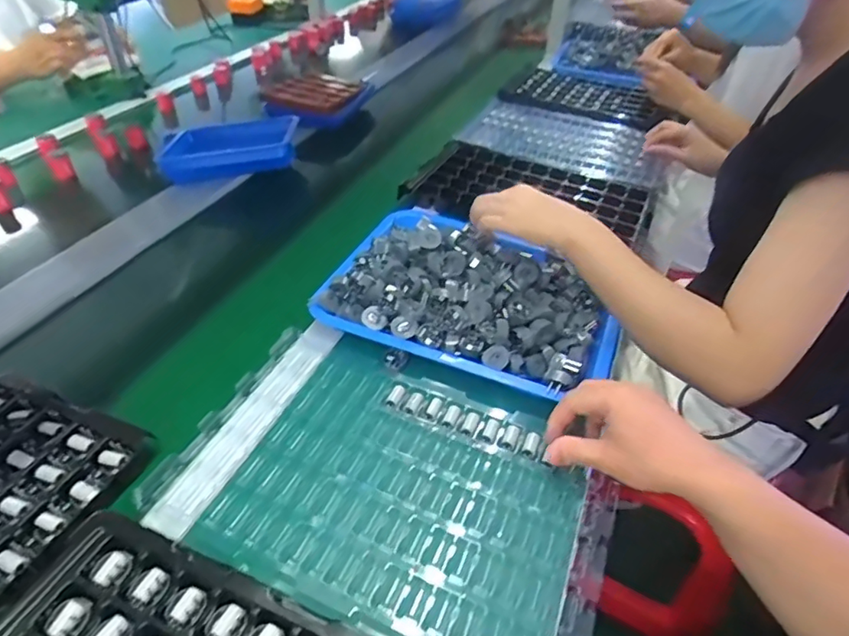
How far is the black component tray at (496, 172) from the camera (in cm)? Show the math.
Opposite edges: (417, 170), (641, 226)
Physical size ≈ 36.8 cm
Size in pixels = √((641 − 417)² + (226 − 170)²) = 231 px
Focal length ≈ 560 px
Depth = focal length × physical size / size in pixels = 560 × 36.8 / 231 = 89.2 cm
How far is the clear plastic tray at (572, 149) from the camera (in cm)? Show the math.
Opposite edges: (465, 126), (664, 167)
Physical size ≈ 37.8 cm
Size in pixels = √((664 − 465)² + (167 − 126)²) = 203 px
Depth = focal length × physical size / size in pixels = 560 × 37.8 / 203 = 104.3 cm
